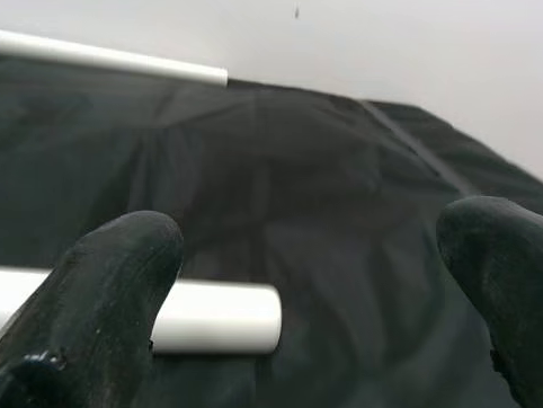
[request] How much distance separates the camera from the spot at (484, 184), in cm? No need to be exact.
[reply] Approximately 43 centimeters.
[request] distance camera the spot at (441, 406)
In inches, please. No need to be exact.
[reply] Approximately 7 inches.
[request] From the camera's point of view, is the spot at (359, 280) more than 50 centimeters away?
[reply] Nope.
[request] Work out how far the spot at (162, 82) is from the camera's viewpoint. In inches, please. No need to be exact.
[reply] Approximately 21 inches.
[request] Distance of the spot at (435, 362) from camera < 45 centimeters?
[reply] Yep.
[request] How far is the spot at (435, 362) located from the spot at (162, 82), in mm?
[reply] Approximately 455 millimeters.
